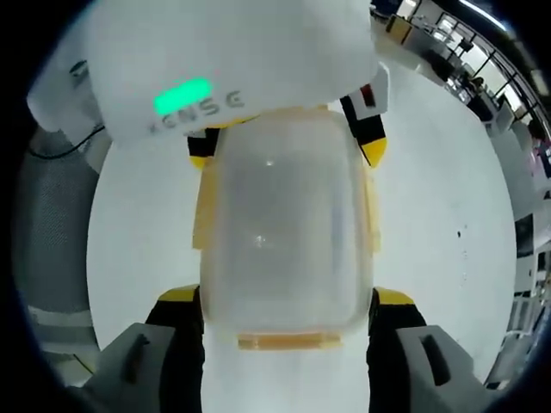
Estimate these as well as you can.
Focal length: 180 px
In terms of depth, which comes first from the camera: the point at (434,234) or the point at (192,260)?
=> The point at (192,260).
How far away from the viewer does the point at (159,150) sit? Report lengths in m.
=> I'd say 0.193 metres.
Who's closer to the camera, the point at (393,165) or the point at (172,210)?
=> The nearer one is the point at (172,210).
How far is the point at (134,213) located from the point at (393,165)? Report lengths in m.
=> Around 0.340 metres, point to point.
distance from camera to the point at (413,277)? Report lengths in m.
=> Estimated at 0.173 metres.
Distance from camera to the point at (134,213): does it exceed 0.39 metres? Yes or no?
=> No.
